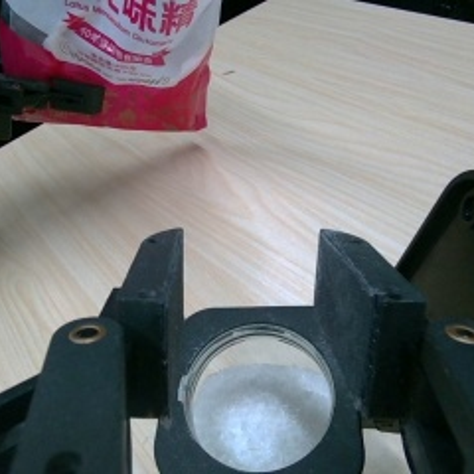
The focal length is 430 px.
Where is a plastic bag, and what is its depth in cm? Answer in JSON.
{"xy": [123, 44], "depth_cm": 29.7}
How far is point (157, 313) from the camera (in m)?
0.07
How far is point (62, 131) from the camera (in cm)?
47.9
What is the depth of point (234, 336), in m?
0.18
